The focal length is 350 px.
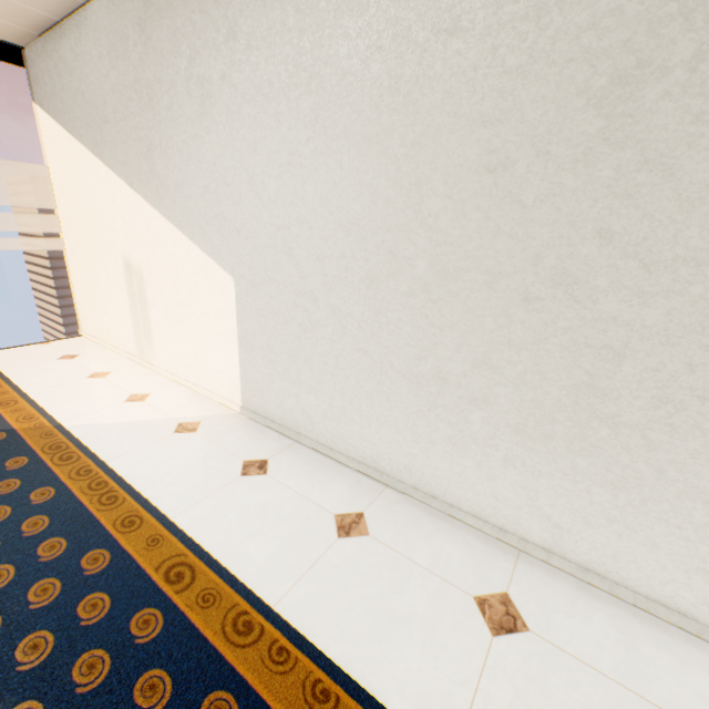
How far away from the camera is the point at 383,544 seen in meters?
1.74

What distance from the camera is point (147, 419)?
2721 millimetres

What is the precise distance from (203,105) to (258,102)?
533mm

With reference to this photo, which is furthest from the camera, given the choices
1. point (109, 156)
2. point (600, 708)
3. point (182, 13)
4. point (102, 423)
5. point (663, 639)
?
point (109, 156)

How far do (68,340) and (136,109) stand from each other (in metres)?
2.98

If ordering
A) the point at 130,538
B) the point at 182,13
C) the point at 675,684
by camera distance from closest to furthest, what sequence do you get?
the point at 675,684 → the point at 130,538 → the point at 182,13

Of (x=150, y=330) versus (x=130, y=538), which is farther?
(x=150, y=330)

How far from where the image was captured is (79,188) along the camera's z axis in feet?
11.9

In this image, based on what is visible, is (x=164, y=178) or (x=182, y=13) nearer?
(x=182, y=13)

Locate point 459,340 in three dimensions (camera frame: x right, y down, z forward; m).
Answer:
(0.50, -0.07, 1.69)

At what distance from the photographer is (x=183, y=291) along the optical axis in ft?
9.73

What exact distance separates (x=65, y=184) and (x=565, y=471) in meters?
5.12

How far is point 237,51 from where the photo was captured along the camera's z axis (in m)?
2.03

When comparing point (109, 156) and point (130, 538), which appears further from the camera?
point (109, 156)

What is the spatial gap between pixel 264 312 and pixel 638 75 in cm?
211

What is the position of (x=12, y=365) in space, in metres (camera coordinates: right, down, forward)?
(-3.43, 0.11, 3.55)

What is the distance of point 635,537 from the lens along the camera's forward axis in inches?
57.5

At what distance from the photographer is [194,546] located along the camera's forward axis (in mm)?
1662

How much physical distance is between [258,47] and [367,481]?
255 cm

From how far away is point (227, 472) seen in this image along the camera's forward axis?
219 centimetres

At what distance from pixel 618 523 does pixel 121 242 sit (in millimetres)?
4219

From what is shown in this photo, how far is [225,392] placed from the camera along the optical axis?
2.97m

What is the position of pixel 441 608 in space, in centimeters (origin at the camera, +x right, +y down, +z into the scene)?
(36, 104, 146)
